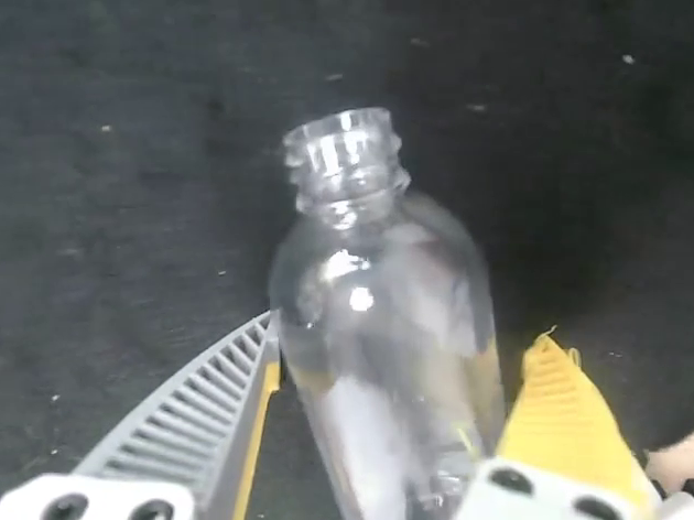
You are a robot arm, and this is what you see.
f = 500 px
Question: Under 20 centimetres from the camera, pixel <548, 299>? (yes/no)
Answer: Yes

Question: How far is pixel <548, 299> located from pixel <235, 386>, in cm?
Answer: 7.7

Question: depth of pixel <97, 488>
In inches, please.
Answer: 2.8

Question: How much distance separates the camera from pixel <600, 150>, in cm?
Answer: 10.9

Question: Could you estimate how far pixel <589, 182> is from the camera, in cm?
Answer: 11.2

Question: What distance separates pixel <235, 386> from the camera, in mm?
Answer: 102

